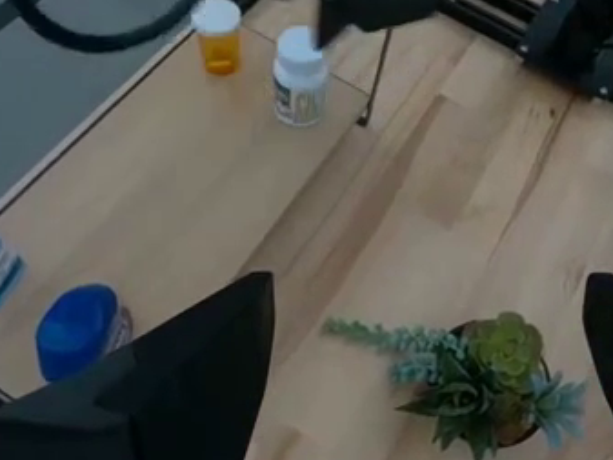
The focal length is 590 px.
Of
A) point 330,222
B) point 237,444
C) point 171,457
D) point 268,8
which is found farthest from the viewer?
point 268,8

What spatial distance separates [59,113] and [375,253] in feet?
4.161

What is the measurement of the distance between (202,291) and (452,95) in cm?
36.8

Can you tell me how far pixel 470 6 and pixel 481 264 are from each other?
13.88 inches

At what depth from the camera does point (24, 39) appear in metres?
1.689

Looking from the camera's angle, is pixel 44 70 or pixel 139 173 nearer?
pixel 139 173

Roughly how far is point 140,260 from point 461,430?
0.294 m

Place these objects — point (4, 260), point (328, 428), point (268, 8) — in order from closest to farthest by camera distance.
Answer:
1. point (4, 260)
2. point (328, 428)
3. point (268, 8)

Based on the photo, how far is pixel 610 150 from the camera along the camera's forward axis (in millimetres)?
649

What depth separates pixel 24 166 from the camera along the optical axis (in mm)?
1514

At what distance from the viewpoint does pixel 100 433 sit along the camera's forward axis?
0.190 feet

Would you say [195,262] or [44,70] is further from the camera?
[44,70]

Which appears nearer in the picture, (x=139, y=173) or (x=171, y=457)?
(x=171, y=457)

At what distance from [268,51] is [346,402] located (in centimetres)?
36.4

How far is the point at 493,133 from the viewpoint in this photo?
65.1cm

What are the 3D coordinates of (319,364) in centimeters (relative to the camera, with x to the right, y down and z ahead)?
(1.3, 11.9, 53.3)

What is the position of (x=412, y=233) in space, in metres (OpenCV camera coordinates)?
(0.108, 0.004, 0.592)

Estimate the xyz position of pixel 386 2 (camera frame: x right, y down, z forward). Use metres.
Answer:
(0.042, -0.119, 0.301)

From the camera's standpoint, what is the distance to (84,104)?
5.259 feet

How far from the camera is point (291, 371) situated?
0.531 metres

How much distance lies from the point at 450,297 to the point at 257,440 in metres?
0.218

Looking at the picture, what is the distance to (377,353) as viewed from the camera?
1.768 feet

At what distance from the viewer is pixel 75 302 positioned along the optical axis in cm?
41.1
